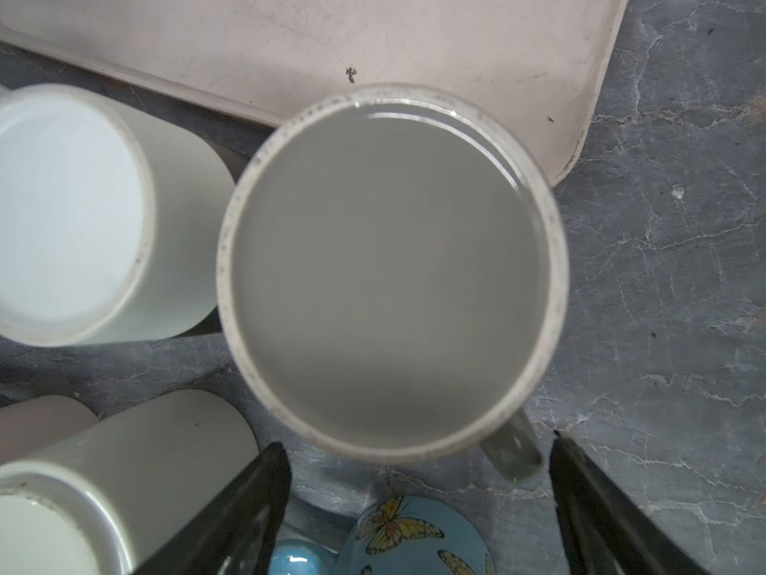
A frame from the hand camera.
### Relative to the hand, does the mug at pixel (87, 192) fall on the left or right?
left

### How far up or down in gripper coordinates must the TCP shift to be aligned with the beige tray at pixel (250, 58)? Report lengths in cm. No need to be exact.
up by 11

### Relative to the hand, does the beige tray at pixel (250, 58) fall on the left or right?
left

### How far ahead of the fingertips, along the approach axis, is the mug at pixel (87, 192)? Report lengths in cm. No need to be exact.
3

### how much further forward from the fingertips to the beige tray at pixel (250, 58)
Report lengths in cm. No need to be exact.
16

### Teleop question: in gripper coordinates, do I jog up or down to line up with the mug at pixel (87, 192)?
up

